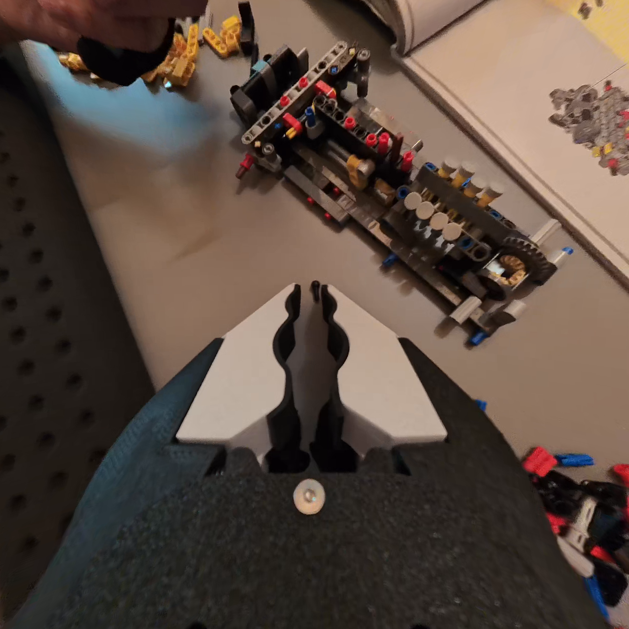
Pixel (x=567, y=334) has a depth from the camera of 14.2 cm.
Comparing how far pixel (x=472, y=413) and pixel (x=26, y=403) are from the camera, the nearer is pixel (x=472, y=413).
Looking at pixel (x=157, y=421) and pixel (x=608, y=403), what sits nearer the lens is pixel (x=157, y=421).
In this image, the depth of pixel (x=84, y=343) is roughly 15.1 cm.
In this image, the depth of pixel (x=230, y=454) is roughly 6.1 cm.
